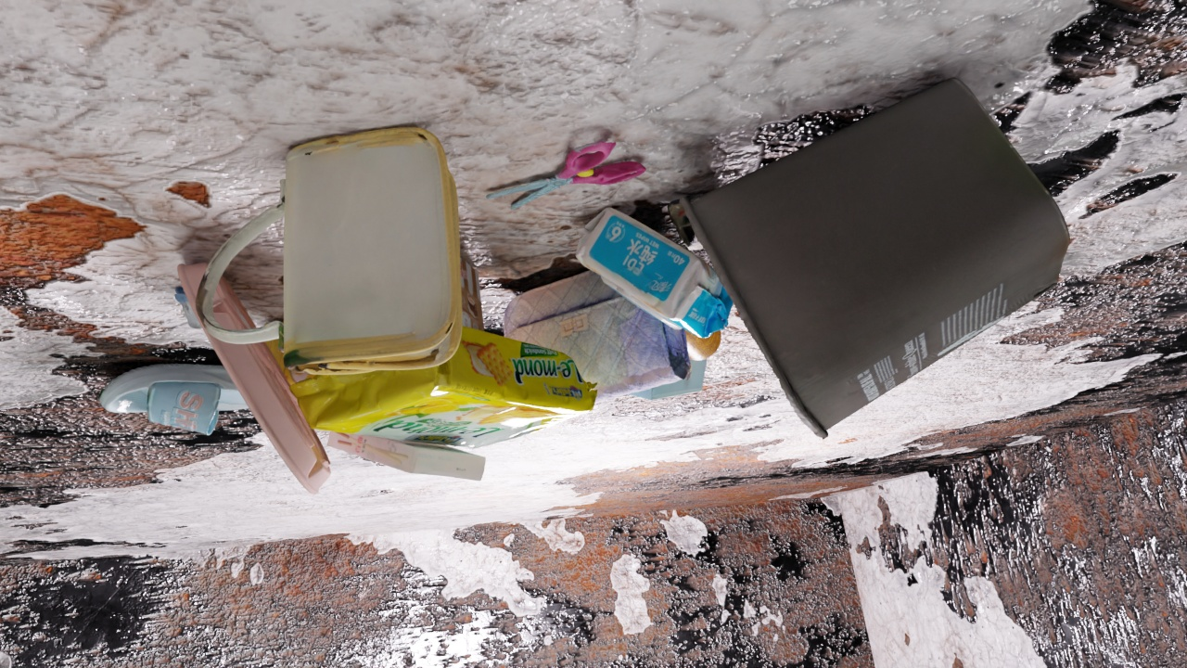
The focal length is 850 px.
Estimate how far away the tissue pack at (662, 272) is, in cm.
75.8
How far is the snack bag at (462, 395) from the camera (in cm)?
76.1
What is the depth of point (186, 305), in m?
0.799
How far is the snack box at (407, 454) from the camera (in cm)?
84.7
